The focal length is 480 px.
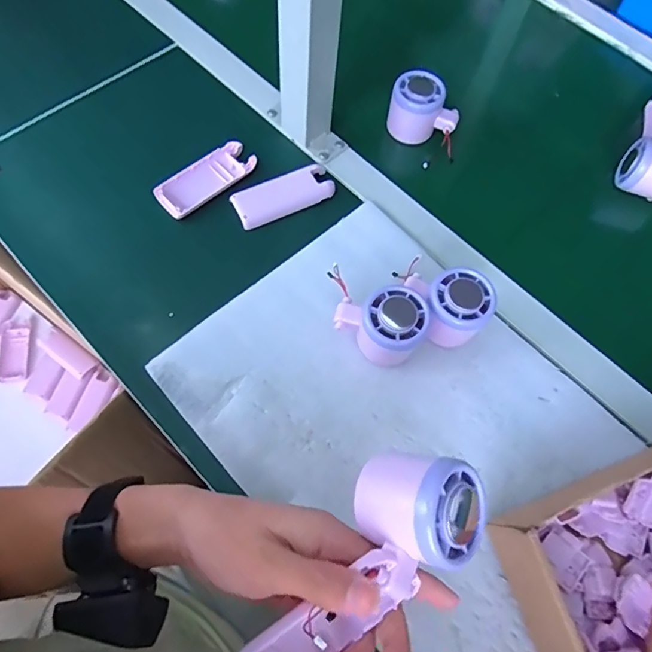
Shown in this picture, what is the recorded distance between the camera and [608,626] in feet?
1.10

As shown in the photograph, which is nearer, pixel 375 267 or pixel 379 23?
pixel 375 267

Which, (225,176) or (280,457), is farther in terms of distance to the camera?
(225,176)

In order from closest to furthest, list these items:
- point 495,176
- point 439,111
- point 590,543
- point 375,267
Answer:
point 590,543
point 375,267
point 439,111
point 495,176

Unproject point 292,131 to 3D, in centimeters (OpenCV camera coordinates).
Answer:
(-3.8, -21.6, 52.8)

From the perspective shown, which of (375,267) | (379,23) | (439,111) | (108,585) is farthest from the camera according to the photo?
(379,23)

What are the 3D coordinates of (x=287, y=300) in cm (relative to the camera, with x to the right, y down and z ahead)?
(-3.6, -2.4, 44.3)

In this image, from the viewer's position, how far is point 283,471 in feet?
1.28

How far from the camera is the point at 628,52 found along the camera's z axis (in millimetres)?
651

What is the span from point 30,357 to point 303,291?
0.56 meters

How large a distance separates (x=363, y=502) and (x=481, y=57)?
0.81 m

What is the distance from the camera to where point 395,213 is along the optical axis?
1.623ft

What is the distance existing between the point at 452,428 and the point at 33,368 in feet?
2.22

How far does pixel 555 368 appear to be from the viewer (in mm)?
437

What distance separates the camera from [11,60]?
1.06 metres

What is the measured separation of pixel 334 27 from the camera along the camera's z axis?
42.2 centimetres

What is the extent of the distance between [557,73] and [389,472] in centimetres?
83.1

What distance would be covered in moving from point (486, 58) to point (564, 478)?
0.70m

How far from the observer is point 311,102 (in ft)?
1.56

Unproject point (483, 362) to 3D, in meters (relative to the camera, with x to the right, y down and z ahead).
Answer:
(0.144, 0.034, 0.434)

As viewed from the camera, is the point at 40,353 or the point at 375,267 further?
the point at 40,353

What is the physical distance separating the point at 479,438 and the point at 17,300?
793 millimetres

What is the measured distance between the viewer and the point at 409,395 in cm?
42.3
